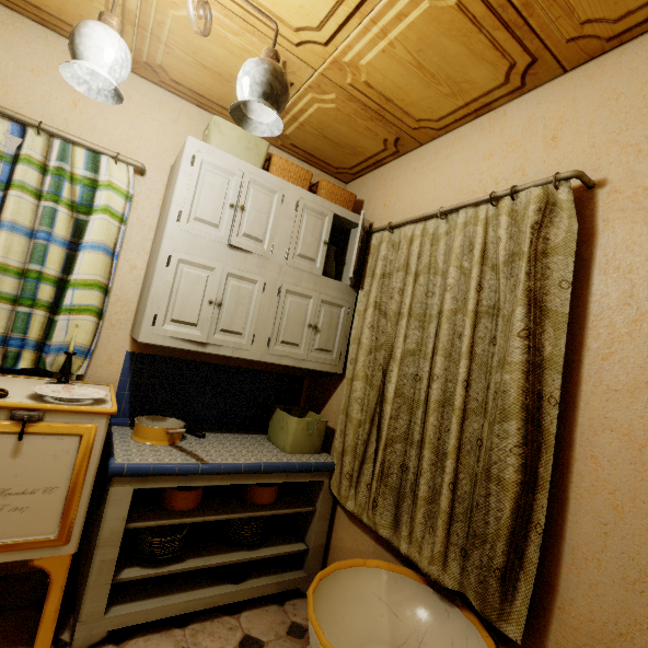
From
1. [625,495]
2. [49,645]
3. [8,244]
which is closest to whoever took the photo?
[625,495]

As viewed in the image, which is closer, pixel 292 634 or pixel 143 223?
pixel 292 634

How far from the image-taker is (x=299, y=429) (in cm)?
224

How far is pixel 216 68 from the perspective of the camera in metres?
1.93

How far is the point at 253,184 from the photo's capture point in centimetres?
202

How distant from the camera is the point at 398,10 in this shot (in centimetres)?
143

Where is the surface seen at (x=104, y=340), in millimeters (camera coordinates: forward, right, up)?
(2070, -1307, -99)

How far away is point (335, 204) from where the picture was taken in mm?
2486

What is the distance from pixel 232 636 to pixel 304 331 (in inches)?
64.1

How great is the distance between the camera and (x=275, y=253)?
6.99ft

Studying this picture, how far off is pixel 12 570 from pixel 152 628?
864 mm

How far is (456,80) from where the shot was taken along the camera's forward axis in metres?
1.72

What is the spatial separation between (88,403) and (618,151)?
2450 millimetres

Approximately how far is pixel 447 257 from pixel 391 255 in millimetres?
402

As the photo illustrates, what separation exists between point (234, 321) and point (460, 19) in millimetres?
1734

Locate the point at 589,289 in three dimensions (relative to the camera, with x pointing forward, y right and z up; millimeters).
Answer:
(1345, 1010, 133)

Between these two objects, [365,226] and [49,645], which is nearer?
[49,645]

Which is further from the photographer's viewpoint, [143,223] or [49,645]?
[143,223]

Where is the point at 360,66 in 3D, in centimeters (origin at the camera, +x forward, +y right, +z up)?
(174, 18, 130)

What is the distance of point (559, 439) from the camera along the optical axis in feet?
4.37

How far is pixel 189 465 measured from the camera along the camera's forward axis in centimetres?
173

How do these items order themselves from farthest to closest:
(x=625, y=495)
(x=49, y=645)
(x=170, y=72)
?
(x=170, y=72) → (x=49, y=645) → (x=625, y=495)

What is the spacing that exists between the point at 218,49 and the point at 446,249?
1595mm
